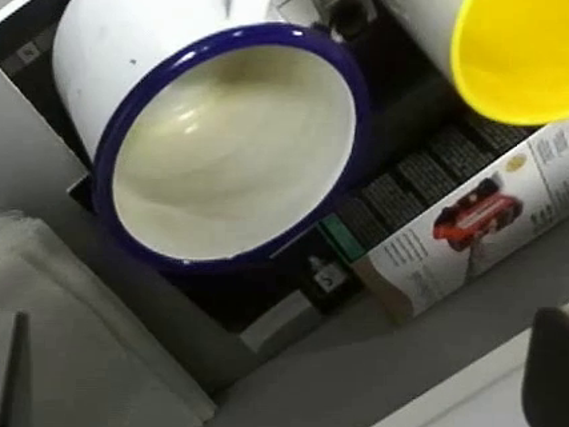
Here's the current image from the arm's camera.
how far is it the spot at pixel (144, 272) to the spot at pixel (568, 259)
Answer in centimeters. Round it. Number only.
21

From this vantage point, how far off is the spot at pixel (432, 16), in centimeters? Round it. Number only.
28

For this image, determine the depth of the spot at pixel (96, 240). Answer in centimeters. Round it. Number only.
40

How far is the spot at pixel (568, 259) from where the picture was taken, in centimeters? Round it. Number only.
48

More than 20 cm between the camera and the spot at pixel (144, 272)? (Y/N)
Y

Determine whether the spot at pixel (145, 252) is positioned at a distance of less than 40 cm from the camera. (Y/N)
Y

